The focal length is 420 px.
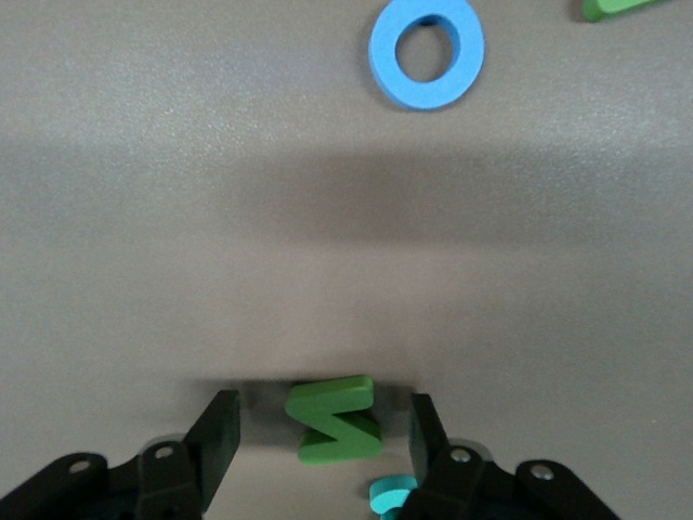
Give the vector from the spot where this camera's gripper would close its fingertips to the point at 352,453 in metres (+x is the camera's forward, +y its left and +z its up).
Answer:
(-0.012, -0.011, -0.006)

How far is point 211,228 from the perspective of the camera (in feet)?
0.447

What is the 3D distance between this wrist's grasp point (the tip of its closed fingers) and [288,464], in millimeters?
20

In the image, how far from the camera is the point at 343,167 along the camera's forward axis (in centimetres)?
13.2

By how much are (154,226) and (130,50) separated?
5.3 centimetres

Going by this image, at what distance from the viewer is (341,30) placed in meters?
0.122

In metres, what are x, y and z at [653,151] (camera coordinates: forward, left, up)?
(0.132, -0.097, 0.036)

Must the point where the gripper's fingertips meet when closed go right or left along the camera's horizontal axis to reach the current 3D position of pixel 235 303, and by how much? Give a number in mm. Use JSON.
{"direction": "left", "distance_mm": 29}

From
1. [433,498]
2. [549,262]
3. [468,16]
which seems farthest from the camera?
[549,262]

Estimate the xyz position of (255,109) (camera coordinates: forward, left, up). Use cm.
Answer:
(12.7, 2.9, 4.7)

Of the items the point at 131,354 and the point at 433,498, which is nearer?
the point at 433,498

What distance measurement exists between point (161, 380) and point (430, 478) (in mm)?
101

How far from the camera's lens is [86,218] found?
0.135m

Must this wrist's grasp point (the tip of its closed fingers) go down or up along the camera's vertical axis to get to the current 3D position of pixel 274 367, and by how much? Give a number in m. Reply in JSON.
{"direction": "up", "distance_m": 0.026}

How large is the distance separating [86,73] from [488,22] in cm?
12.0

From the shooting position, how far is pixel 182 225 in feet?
0.446

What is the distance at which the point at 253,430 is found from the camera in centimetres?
15.6

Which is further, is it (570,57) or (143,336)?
(143,336)

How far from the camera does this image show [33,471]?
15.9cm

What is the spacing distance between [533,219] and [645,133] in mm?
43

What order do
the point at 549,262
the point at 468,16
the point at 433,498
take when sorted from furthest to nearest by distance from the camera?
the point at 549,262 → the point at 468,16 → the point at 433,498

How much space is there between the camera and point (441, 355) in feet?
0.490

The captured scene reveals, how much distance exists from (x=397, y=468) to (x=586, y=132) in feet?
0.446

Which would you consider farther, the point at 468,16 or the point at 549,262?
the point at 549,262

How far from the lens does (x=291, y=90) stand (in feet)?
0.414

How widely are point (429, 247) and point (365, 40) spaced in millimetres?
66

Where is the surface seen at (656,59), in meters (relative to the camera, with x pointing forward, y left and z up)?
(0.126, -0.092, 0.062)
